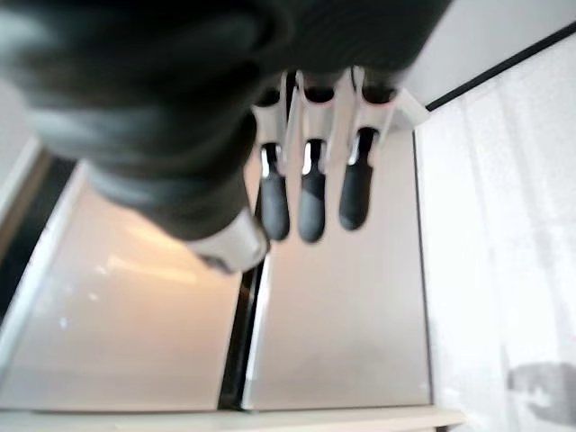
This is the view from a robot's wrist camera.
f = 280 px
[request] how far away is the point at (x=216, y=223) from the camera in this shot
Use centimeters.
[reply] About 10.5 cm.
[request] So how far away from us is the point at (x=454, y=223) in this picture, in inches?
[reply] It's about 33.7 in away.
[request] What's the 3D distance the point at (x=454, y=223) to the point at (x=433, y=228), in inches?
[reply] Approximately 2.3 in.
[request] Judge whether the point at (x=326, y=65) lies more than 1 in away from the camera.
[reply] yep
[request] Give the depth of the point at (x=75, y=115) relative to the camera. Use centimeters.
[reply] Approximately 6.0 cm.
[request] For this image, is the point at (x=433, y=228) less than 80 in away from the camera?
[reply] yep
